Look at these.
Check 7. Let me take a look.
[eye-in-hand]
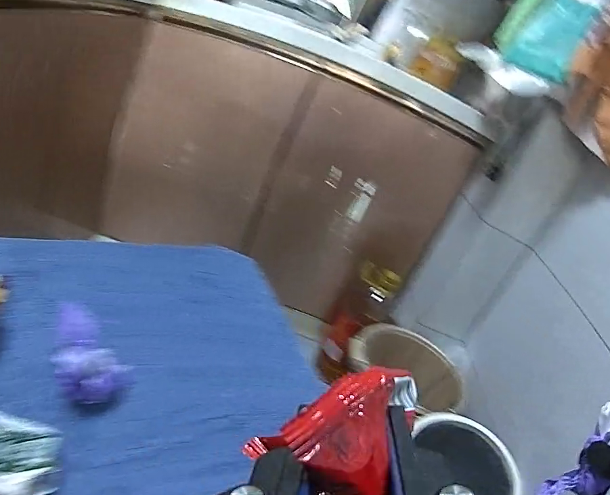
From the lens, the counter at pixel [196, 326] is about 436 millimeters away.
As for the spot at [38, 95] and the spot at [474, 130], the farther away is the spot at [474, 130].
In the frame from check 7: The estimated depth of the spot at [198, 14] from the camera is 865 millimeters.
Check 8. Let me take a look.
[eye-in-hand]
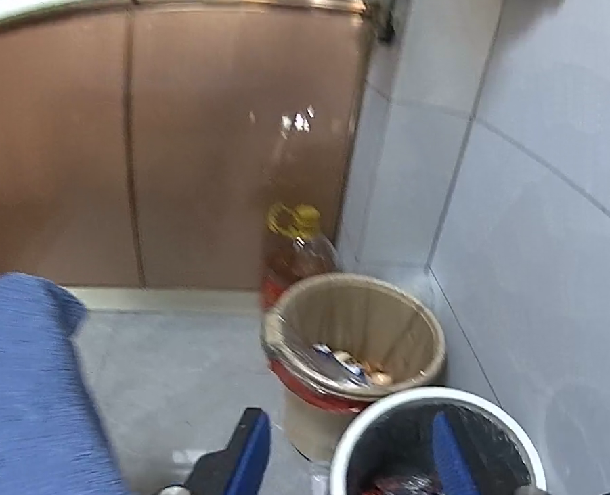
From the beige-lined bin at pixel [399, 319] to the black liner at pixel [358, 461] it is 336 millimeters.
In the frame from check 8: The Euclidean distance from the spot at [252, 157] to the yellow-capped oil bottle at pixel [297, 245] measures 197 millimeters.
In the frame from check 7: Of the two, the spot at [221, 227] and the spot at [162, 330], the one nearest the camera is the spot at [162, 330].
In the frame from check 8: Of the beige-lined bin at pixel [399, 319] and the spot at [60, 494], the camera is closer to the spot at [60, 494].
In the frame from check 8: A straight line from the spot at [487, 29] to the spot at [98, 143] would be 729 millimeters long.
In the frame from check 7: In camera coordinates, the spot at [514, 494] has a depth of 541 millimeters.
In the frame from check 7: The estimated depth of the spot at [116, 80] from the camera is 868 millimeters.
